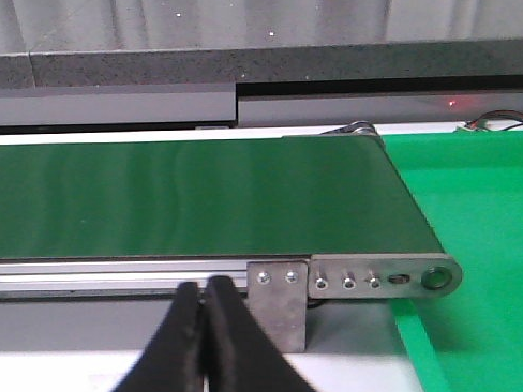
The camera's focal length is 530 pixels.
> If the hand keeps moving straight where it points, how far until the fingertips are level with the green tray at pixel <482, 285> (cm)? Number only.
21.3
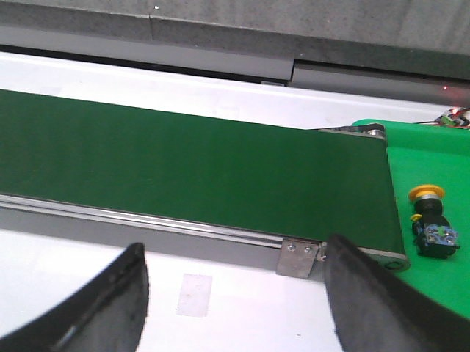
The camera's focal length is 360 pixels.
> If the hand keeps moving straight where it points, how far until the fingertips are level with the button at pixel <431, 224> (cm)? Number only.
25.0
